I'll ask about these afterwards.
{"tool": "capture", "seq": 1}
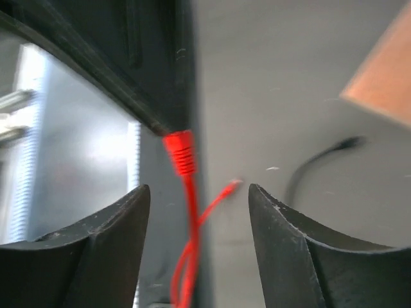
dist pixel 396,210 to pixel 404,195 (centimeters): 2
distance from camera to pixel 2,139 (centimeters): 77
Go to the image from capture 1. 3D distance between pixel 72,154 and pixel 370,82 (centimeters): 64
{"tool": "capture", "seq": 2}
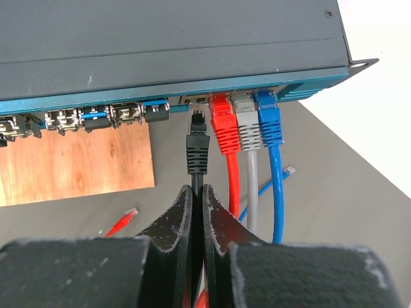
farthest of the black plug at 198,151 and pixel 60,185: pixel 60,185
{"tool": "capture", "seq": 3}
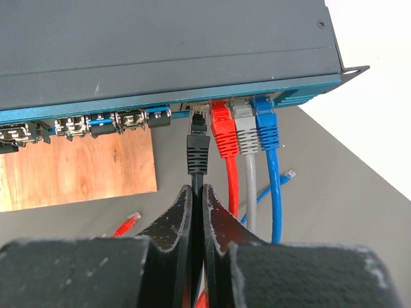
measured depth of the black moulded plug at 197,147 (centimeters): 14
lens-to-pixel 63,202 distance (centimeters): 37
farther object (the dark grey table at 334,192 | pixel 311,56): dark grey table at 334,192
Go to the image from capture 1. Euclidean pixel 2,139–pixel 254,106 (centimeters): 79
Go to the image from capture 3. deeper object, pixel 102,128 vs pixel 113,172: pixel 113,172
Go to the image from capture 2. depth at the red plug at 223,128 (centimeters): 14
